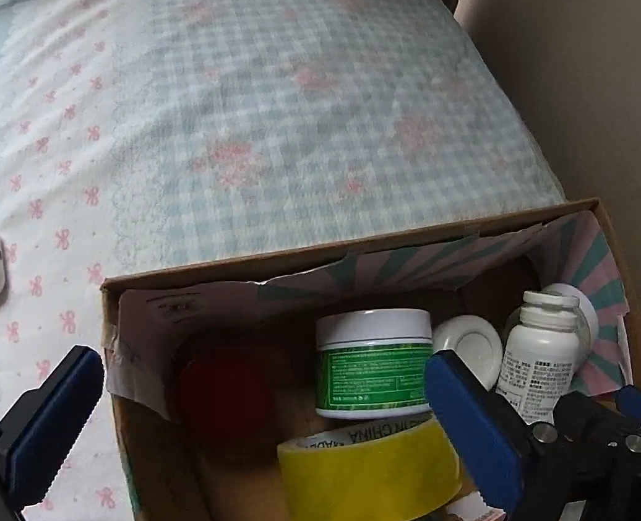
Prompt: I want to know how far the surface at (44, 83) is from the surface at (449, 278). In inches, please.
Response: Around 15.1 inches

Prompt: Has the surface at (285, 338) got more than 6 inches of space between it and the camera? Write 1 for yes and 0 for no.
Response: 1

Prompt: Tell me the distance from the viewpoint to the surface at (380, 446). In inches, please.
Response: Around 5.8 inches

